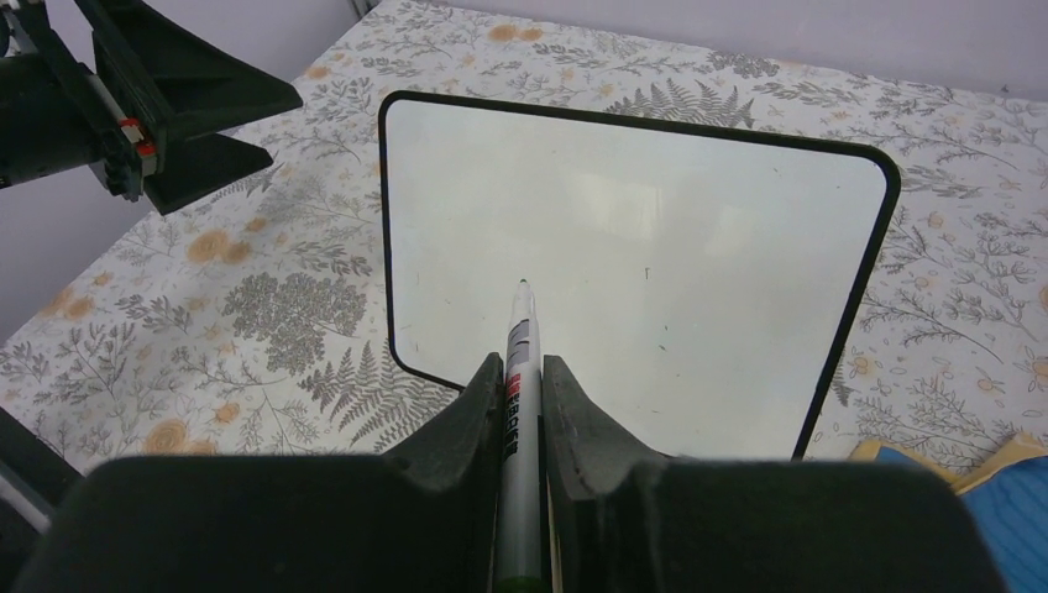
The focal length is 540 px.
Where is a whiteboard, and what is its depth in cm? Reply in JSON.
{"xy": [688, 235], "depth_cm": 29.1}
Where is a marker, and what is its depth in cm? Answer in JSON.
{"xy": [518, 531], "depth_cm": 8.6}
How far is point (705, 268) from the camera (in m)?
0.294
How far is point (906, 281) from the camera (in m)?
0.422
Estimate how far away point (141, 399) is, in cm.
47.5
